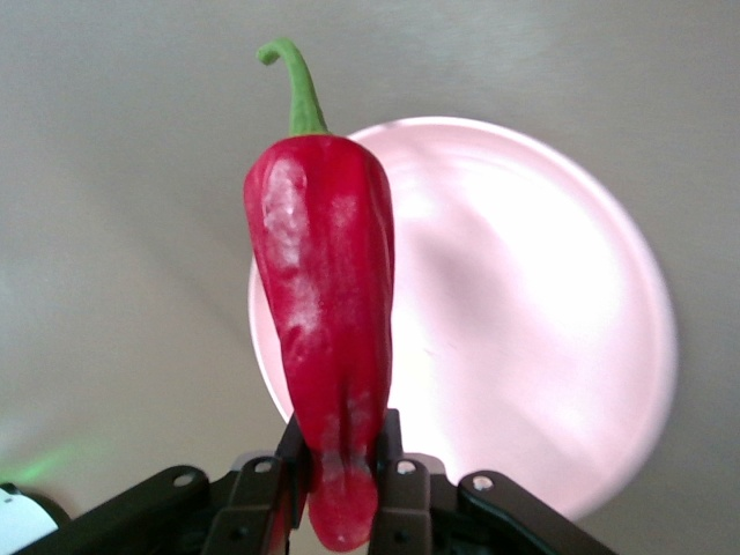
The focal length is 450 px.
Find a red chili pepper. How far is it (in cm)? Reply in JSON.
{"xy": [317, 193], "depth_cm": 9.7}
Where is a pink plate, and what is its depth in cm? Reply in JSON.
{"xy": [535, 335], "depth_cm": 20.8}
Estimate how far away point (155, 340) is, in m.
0.34
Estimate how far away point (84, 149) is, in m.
0.33
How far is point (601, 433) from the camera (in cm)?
19.8
